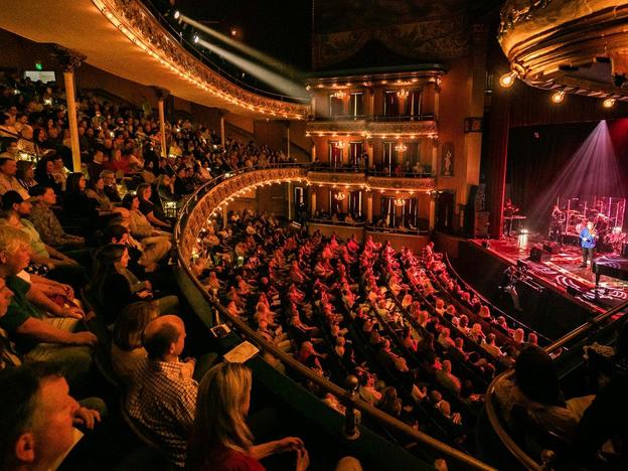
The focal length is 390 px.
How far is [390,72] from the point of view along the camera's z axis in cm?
2300

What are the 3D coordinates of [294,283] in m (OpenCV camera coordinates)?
(-0.62, 1.53, 12.34)

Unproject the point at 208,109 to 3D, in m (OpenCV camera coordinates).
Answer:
(-7.34, -8.82, 27.08)

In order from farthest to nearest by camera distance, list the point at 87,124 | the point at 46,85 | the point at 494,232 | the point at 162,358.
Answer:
the point at 494,232 > the point at 46,85 > the point at 87,124 > the point at 162,358

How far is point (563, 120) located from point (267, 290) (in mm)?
13479

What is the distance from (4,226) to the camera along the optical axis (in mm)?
3180

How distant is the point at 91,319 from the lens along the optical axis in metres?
3.73

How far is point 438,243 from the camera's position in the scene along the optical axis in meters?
21.7

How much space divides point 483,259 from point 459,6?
1437 cm

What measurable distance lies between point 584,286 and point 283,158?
62.2 feet

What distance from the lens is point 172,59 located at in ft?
40.4

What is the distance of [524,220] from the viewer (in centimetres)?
2116

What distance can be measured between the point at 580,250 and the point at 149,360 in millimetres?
19544

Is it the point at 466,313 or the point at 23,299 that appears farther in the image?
the point at 466,313

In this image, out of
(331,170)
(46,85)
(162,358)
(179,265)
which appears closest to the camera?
(162,358)

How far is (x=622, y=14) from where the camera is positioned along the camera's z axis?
3.23m

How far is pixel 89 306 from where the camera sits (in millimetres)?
3823

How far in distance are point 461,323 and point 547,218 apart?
47.1 feet

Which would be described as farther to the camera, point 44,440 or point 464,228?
point 464,228

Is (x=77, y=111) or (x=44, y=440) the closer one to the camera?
(x=44, y=440)

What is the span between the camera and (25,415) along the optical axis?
1400 millimetres

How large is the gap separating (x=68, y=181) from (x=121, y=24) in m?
4.44

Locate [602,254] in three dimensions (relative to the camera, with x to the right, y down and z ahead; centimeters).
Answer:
(1193, 77, 1573)
